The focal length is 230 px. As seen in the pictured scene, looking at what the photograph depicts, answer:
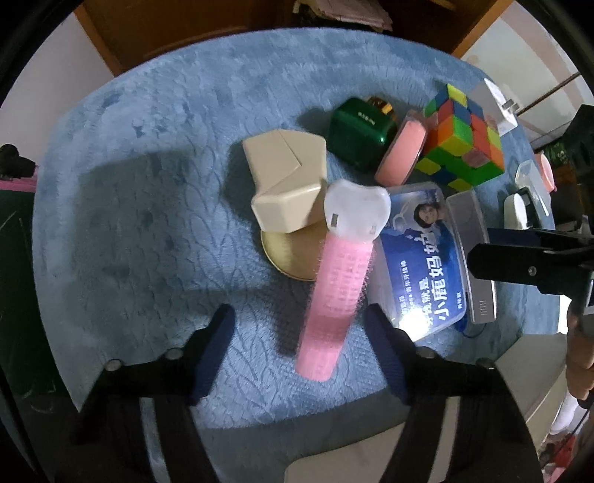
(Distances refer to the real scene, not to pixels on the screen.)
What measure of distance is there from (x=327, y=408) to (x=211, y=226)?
0.138m

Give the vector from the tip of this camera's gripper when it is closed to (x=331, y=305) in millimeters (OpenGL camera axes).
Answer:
(15, 10, 33)

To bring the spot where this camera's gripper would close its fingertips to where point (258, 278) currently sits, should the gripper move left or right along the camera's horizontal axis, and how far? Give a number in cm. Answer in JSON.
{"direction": "left", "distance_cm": 2.2}

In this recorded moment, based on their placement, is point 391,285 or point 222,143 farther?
point 222,143

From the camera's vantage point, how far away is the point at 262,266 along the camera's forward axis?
0.419 feet

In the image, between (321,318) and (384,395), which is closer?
(321,318)

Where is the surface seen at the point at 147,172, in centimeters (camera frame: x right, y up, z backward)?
(-10.1, 5.2, -12.4)

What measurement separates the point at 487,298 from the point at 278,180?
0.142 meters

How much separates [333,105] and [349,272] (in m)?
0.124

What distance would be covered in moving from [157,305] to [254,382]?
3.00 inches

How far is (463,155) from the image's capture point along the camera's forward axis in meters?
0.108

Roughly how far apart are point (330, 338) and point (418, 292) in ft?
0.168

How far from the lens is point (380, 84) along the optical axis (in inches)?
5.89

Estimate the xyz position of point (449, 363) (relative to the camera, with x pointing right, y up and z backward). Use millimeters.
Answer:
(55, -42, -62)

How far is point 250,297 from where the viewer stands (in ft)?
0.412

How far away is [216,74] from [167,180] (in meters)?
0.098

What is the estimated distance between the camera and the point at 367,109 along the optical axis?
108mm

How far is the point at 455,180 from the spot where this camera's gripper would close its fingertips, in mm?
146

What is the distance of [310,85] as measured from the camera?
142mm

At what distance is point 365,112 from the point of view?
108 mm

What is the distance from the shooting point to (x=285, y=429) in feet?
0.393

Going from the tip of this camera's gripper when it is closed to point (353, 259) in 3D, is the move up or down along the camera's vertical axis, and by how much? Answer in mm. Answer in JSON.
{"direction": "up", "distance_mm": 30}

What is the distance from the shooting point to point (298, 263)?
0.118 m

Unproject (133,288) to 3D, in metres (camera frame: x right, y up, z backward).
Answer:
(-0.105, -0.026, -0.117)
